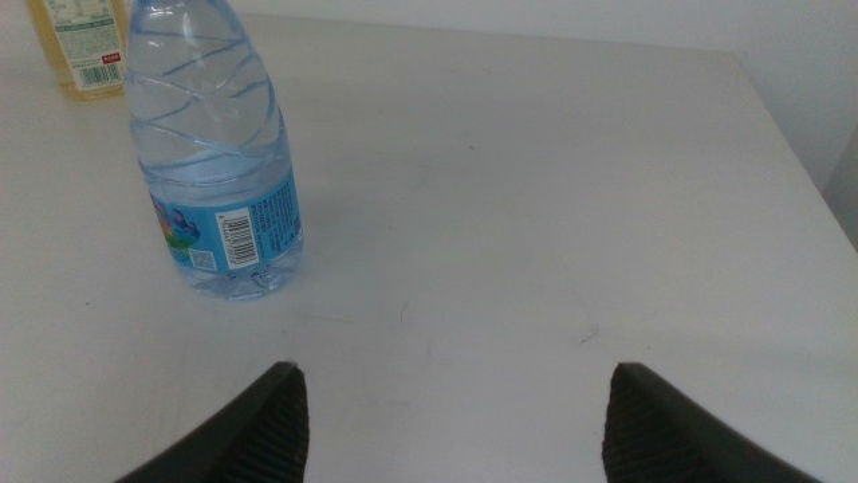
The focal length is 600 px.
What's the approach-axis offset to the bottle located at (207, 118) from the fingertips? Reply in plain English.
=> The bottle located at (207, 118): 14 centimeters.
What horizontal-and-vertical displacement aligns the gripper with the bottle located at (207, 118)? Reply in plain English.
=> 9 centimeters to the left and 4 centimeters up should do it.
